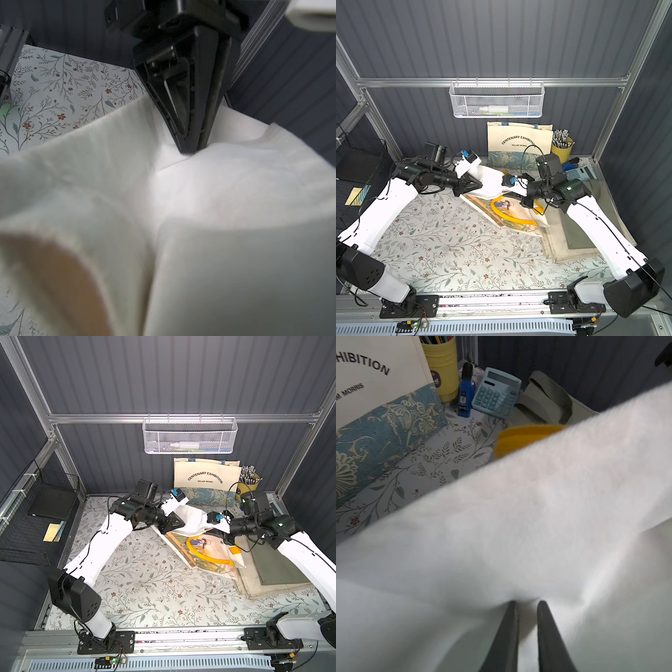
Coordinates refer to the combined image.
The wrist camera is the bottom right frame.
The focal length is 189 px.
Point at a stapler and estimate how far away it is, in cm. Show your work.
Location: (466, 394)
Endpoints: (463, 416), (471, 362)
Size in pixels = sqrt((471 - 463)^2 + (416 - 362)^2) = 55 px
Physical size: about 16.1 cm
Distance from the camera = focal length * physical size / size in pixels = 189 * 16.1 / 55 = 55.3 cm
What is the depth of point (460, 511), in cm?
6.1
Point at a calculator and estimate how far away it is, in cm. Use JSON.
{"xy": [495, 393], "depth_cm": 57.5}
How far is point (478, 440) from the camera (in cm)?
51.1
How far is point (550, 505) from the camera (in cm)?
6.4
